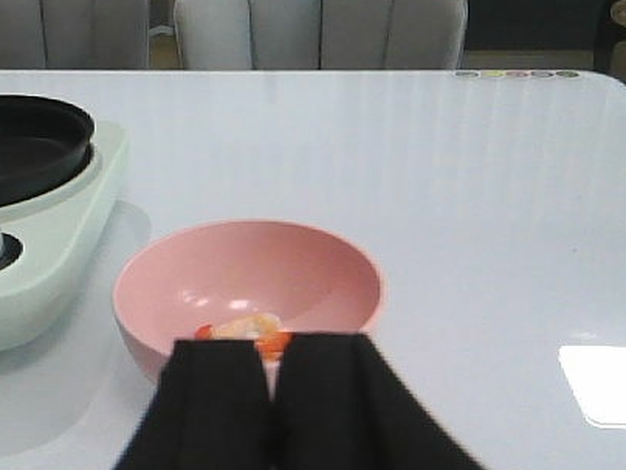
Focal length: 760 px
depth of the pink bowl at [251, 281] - 42.4 centimeters
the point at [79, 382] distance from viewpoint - 39.3 centimeters
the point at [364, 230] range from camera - 54.8 centimeters
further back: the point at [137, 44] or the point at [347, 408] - the point at [137, 44]
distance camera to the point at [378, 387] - 10.0 centimeters
